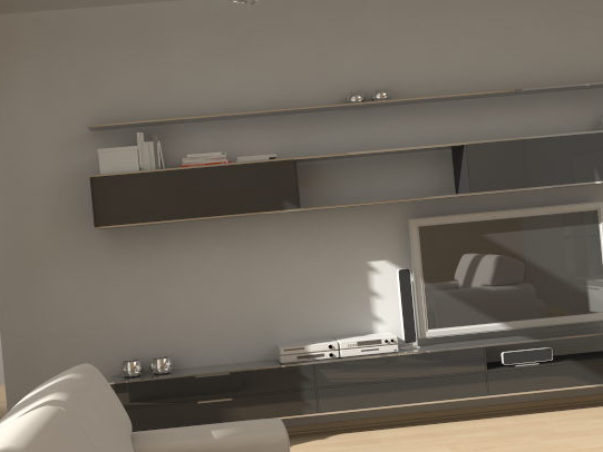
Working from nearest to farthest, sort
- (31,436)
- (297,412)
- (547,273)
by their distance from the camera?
(31,436), (297,412), (547,273)

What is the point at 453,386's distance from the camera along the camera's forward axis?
19.2 ft

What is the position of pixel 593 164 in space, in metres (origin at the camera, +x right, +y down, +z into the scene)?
(1.73, -0.37, 5.96)

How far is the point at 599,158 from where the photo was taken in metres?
5.96

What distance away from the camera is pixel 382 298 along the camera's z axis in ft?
20.1

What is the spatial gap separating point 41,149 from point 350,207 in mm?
1912

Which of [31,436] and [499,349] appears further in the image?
[499,349]

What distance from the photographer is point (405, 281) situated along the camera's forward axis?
599 centimetres

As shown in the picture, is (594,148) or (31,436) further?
(594,148)

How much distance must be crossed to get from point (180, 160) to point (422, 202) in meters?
1.52

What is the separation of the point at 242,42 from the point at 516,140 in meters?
1.75

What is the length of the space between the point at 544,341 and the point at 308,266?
155 cm

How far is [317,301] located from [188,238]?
0.87m

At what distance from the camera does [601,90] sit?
628 cm

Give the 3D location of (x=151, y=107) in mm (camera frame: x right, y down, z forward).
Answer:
(-917, -723, 5985)

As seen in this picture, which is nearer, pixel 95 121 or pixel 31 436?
pixel 31 436

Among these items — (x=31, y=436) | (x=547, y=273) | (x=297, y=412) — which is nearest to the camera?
(x=31, y=436)

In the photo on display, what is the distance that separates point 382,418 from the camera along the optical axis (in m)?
6.10

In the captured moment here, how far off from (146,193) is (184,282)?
2.12ft

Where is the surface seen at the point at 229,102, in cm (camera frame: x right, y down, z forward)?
(-44, -75, 604)

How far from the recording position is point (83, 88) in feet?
19.5

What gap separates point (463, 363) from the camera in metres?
5.86

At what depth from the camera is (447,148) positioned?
6.09m
